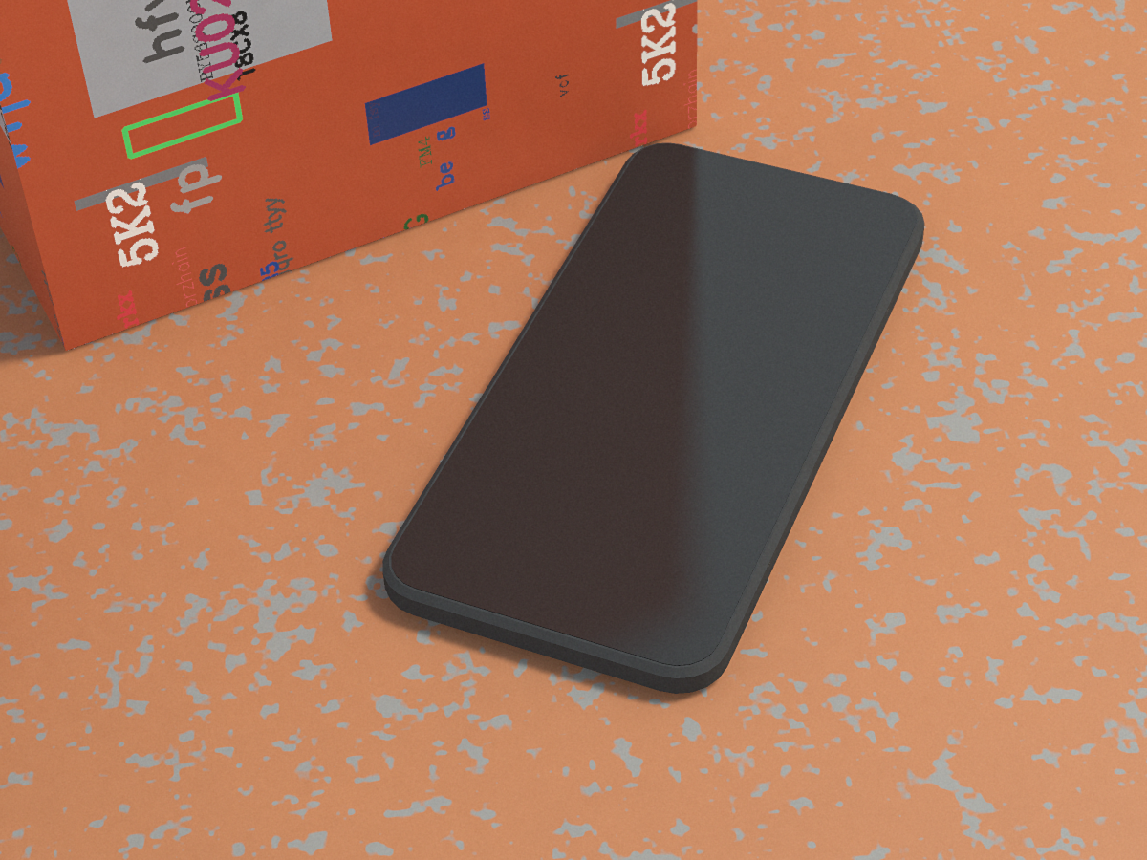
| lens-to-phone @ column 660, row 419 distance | 20.3 in |
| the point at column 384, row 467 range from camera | 20.5 in |
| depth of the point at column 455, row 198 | 22.7 in |
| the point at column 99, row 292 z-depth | 21.4 in |
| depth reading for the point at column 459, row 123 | 22.1 in |
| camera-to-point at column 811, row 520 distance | 19.9 in |
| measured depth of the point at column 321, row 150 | 21.5 in |
